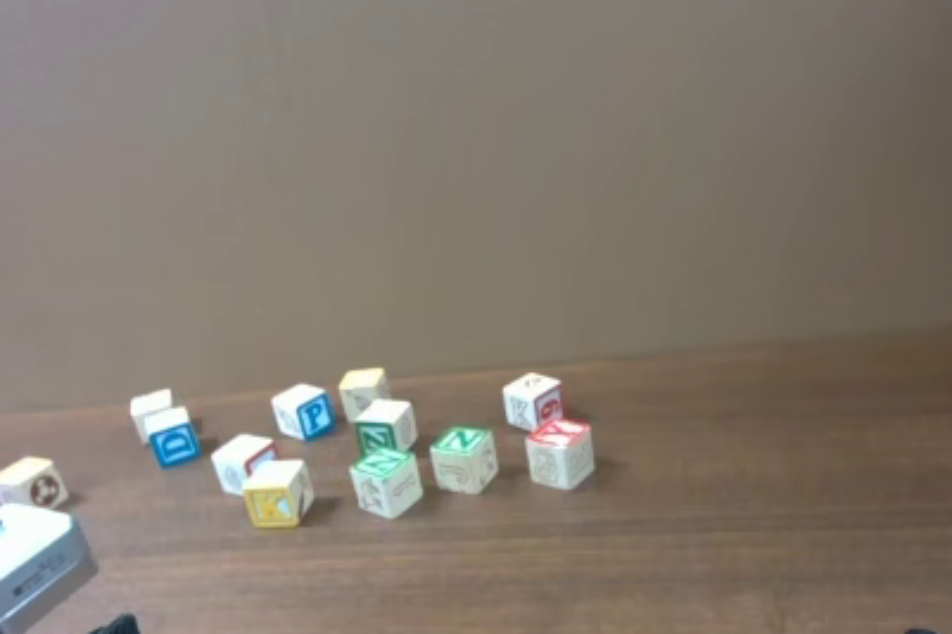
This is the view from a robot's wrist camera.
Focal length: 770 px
Along the camera's left-right direction, which way would the bird cube located at (559, 445) have to move to get farther from the large white cube located at (385, 476): left or right? Answer: right
If I poke the right side of the large white cube located at (385, 476), as seen in the image, does it move closer to the bird cube located at (559, 445)? Answer: no
